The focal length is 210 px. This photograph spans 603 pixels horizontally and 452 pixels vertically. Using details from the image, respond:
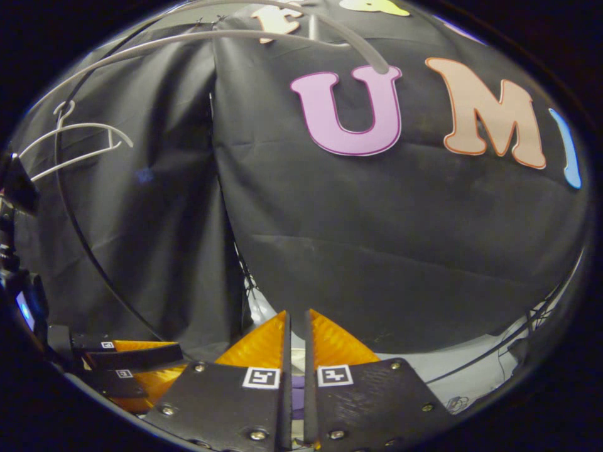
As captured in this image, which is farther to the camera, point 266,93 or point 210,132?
point 210,132

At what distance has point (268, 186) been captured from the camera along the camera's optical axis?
2.007 feet

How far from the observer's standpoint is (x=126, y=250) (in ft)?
1.634

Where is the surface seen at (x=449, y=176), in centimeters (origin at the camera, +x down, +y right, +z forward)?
(-13.3, 34.1, 35.7)

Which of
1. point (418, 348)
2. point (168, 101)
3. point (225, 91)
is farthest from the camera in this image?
point (418, 348)

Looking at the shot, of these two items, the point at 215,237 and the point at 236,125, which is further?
the point at 215,237

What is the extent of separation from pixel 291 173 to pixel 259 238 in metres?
0.299

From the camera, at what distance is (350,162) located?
1.563 ft

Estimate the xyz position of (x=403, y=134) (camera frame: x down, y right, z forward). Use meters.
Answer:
(-0.239, 0.235, 0.374)

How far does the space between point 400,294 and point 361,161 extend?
0.463 m

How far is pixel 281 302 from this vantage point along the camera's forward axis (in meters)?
0.823

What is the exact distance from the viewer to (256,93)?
1.620ft

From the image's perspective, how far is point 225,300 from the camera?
0.743 metres

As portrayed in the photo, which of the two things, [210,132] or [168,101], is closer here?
[168,101]

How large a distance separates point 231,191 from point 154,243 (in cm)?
34.6

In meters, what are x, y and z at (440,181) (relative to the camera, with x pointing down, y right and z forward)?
(-0.119, 0.322, 0.377)

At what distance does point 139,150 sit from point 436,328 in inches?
46.47

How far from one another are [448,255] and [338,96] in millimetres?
549

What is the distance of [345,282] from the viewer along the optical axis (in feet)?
2.049

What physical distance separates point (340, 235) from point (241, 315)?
0.683 m

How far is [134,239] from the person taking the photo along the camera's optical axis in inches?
19.74

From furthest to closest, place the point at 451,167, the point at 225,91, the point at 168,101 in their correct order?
the point at 225,91 → the point at 168,101 → the point at 451,167

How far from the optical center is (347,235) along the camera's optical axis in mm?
561
